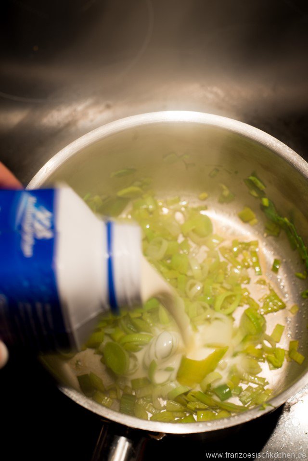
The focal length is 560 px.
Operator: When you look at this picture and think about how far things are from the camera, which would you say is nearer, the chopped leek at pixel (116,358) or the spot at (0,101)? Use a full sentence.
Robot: Measured from the camera, the closer of the chopped leek at pixel (116,358) and the spot at (0,101) is the chopped leek at pixel (116,358).
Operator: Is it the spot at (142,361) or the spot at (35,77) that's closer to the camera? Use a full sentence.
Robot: From the camera's viewpoint, the closer of the spot at (142,361) and the spot at (35,77) is the spot at (142,361).
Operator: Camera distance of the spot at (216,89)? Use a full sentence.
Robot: Looking through the camera, the spot at (216,89) is about 48.6 cm away.
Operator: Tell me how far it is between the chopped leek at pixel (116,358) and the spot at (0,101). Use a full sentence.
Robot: The estimated distance from the spot at (0,101) to the chopped leek at pixel (116,358) is 25.1 cm.
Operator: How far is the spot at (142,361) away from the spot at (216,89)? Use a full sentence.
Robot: The spot at (142,361) and the spot at (216,89) are 24.7 cm apart.
